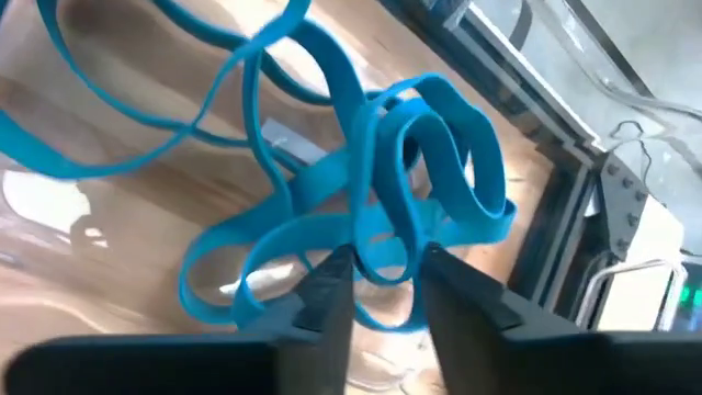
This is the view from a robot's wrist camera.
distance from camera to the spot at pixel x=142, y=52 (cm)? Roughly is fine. 14
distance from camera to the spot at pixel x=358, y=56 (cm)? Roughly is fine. 18
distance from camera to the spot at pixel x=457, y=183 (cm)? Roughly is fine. 16
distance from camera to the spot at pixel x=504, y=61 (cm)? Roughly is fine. 20
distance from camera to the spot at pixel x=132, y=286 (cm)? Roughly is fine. 14
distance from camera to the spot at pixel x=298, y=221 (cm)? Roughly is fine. 13
